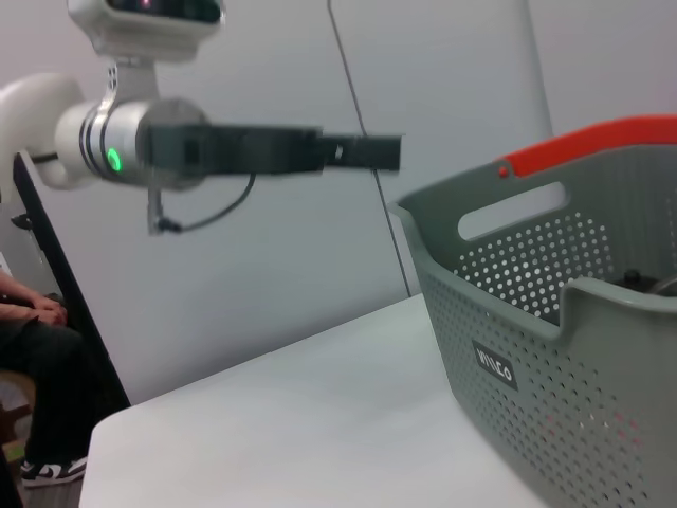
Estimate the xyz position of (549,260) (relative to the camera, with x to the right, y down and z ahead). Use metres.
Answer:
(0.195, 0.003, 0.612)

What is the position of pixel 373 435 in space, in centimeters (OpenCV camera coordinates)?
(2.6, 15.6, 56.4)

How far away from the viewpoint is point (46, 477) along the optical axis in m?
2.032

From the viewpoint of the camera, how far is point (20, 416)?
2286 millimetres

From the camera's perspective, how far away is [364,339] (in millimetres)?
756

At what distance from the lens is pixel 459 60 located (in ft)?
2.615

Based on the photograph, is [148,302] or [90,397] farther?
[90,397]

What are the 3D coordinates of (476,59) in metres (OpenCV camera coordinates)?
(0.164, -0.246, 0.803)

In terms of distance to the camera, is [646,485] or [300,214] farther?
[300,214]

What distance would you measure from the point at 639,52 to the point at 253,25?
1.326 feet

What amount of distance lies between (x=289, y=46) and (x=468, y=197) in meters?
0.305

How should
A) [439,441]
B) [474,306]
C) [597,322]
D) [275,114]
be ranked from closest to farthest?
[597,322], [474,306], [439,441], [275,114]

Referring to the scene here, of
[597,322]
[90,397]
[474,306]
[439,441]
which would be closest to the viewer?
[597,322]

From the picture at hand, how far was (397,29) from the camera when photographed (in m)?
0.767

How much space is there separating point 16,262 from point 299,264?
199.2 centimetres

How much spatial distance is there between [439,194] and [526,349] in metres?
0.228

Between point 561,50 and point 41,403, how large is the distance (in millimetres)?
1851

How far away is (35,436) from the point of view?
2013 millimetres

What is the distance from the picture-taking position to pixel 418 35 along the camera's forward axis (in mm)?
776

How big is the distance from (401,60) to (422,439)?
0.459 metres

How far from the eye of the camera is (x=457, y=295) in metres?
0.444

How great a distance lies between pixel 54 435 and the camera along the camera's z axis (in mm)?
2025
